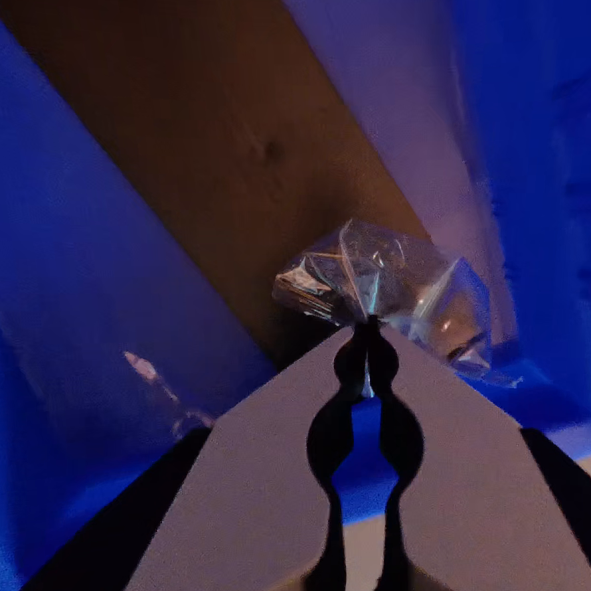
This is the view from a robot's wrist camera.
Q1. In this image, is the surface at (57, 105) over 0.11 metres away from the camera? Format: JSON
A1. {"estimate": true}

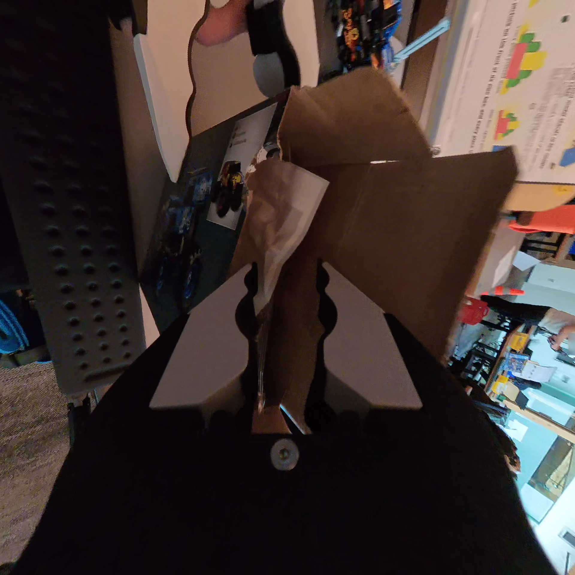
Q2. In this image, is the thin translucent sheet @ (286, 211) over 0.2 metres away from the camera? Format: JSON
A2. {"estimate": false}

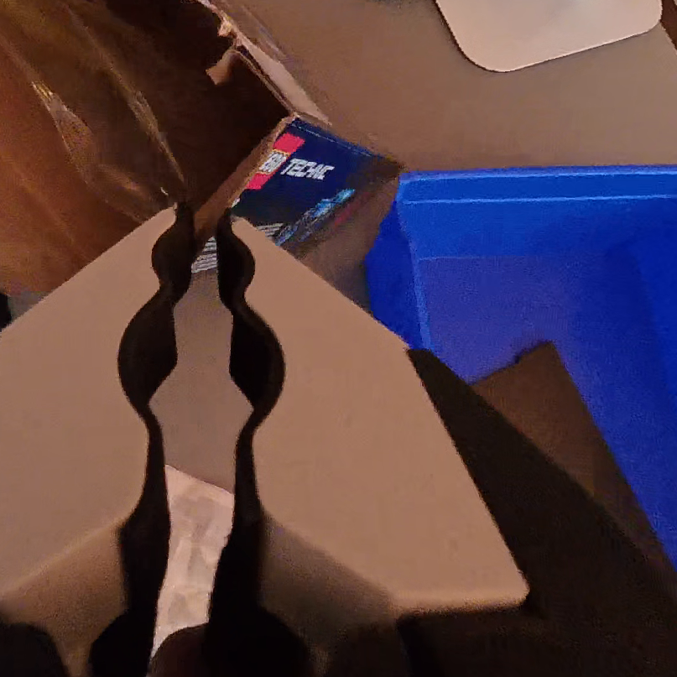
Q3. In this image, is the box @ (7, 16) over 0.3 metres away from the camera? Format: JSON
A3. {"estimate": false}

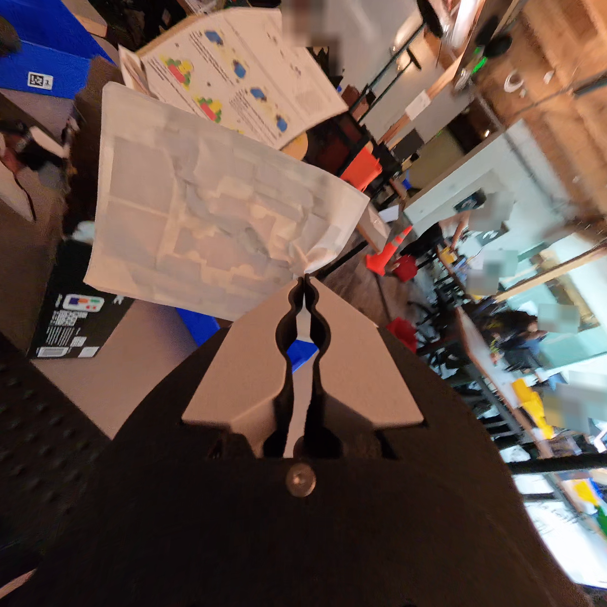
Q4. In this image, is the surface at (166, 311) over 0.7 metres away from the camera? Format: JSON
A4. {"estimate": false}

